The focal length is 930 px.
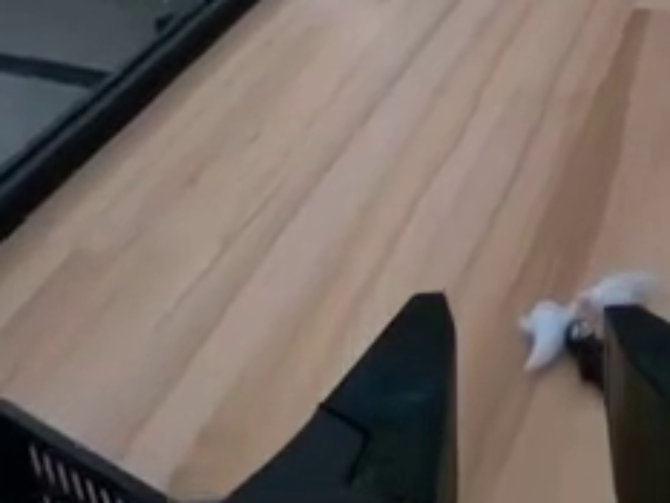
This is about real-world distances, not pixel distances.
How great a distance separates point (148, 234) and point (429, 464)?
42.0 cm

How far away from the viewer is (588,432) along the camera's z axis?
0.349m

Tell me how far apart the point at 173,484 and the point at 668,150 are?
0.288 metres

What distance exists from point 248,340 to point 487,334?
102mm

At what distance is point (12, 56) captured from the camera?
8.480ft

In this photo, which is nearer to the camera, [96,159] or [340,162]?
[340,162]

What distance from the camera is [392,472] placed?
6.7cm

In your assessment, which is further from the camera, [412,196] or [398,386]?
[412,196]

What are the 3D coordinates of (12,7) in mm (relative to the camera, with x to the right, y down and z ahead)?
(-903, -701, 2800)

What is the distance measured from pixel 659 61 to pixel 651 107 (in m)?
0.051

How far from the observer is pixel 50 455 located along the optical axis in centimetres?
32.7

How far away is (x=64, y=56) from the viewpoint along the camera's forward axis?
2547mm

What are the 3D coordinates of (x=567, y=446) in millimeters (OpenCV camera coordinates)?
(88, 74, 345)

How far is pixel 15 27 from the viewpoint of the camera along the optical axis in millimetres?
2701

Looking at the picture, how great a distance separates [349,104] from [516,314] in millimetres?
194

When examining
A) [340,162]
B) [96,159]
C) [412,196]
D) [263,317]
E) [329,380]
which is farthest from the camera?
[96,159]

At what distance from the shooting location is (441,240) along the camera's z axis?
17.37 inches

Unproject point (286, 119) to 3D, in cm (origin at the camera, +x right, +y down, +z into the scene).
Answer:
(-2.6, -7.5, 53.7)

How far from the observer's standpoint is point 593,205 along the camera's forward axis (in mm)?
444

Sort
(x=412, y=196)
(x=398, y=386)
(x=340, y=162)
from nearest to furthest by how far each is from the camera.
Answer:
(x=398, y=386)
(x=412, y=196)
(x=340, y=162)

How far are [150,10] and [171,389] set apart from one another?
95.49 inches

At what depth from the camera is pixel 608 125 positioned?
491mm

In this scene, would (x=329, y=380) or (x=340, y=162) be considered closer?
(x=329, y=380)
